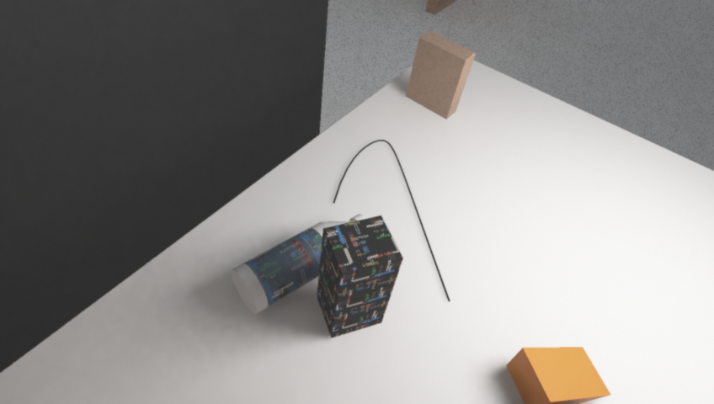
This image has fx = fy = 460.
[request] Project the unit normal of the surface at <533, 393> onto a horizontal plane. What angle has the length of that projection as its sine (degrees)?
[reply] about 90 deg
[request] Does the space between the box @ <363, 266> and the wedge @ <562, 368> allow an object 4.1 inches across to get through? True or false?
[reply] true
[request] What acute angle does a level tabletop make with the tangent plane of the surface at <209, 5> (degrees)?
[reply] about 90 deg
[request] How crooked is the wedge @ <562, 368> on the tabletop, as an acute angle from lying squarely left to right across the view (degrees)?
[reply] about 15 deg
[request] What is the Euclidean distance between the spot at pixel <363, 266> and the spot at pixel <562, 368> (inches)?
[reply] about 10.8 inches
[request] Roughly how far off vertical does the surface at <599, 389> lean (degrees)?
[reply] about 65 deg
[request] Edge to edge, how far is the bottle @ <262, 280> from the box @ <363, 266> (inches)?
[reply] about 0.5 inches
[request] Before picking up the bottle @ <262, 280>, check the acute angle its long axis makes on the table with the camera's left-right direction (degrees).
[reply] about 39 deg
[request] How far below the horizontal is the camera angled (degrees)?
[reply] about 49 deg
